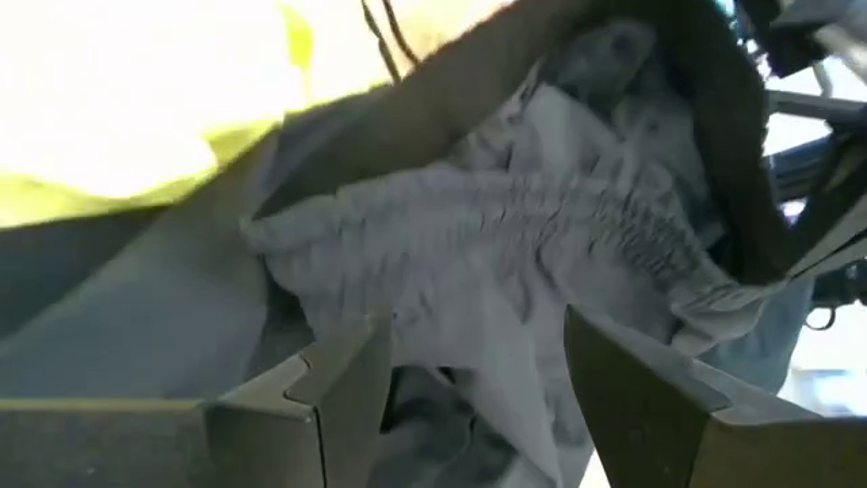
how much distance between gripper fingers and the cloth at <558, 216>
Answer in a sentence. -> That's about 154 millimeters.
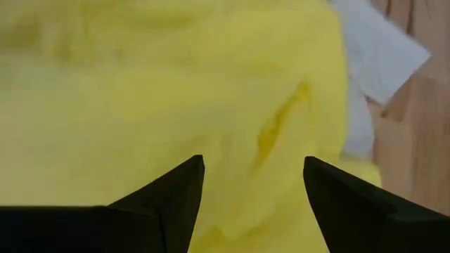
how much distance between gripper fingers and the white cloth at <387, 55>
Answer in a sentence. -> That's about 285 millimeters.
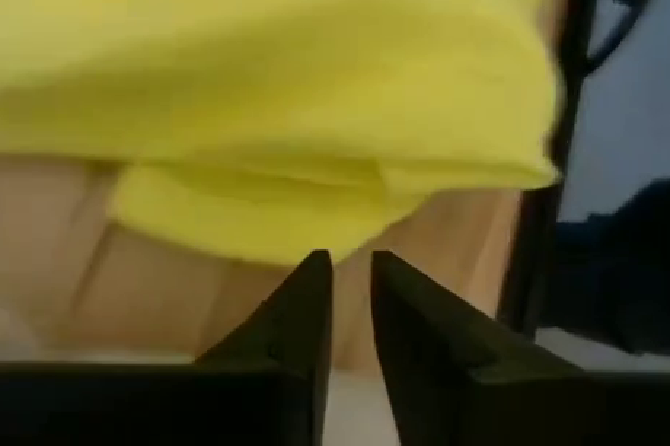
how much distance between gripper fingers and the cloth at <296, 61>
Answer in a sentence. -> That's about 52 millimeters.
